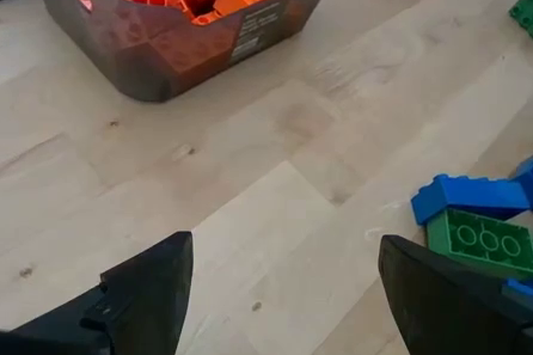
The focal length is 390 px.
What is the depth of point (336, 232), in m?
0.248
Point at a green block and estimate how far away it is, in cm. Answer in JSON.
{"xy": [489, 244], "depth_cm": 25.2}
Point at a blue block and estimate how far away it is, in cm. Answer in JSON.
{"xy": [494, 199], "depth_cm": 25.1}
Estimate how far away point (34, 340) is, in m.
0.043
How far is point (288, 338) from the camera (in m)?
0.210
